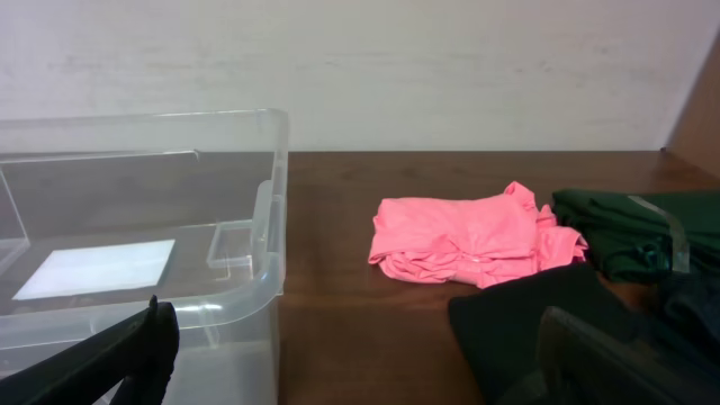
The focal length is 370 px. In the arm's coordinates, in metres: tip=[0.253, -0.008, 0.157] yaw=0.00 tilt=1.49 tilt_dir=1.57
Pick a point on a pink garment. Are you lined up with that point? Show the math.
Pink garment: at (484, 242)
Going straight down, the gripper lands: below the picture
Error right in the picture ≈ 0.114 m
Error up in the picture ≈ 0.219 m
Picture right, in the arm's axes = (cos(yaw), sin(yaw)) = (cos(0.00), sin(0.00)) = (1.000, 0.000)
Picture up, in the arm's axes = (-sin(yaw), cos(yaw)) = (0.000, 1.000)
Move = error right * picture right + error up * picture up = 0.114 * (1.000, 0.000) + 0.219 * (0.000, 1.000) = (0.114, 0.219) m
Goal = tip + move = (0.253, -0.008) + (0.114, 0.219) = (0.367, 0.211) m
Distance to move = sqrt(0.114^2 + 0.219^2) = 0.247 m
Lined up (within 0.02 m)? 0.247 >= 0.02, so no
